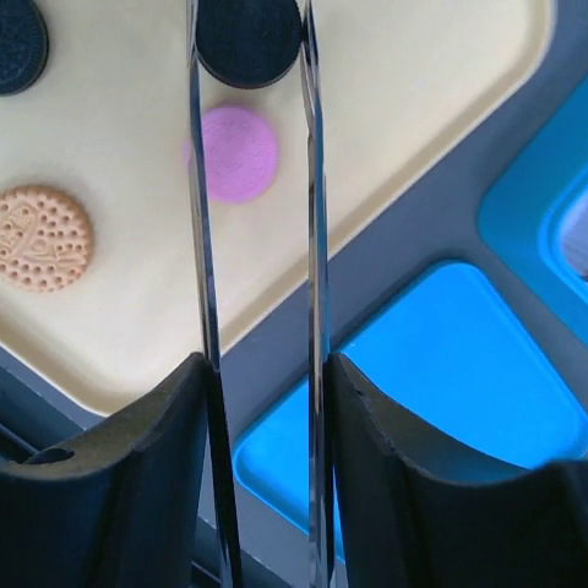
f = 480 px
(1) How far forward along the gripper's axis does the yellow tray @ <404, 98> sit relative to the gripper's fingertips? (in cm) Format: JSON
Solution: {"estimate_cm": 14.8}
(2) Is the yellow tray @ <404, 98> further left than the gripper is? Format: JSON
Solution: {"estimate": false}
